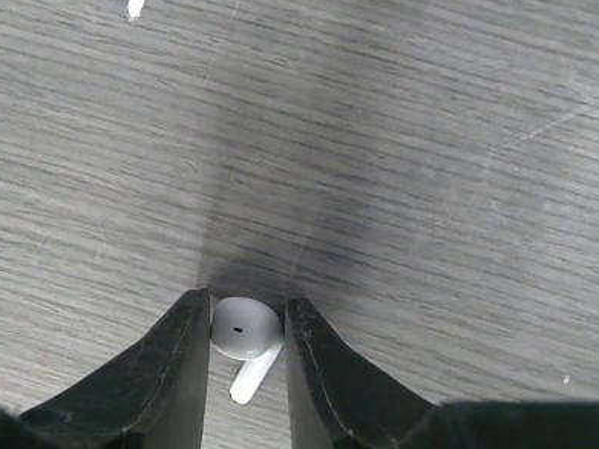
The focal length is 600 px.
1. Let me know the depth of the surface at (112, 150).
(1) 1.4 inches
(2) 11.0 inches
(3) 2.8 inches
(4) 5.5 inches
(4) 5.5 inches
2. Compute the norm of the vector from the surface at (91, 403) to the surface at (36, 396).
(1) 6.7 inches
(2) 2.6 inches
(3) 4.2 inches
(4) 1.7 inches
(3) 4.2 inches
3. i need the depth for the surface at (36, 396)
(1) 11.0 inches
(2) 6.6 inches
(2) 6.6 inches
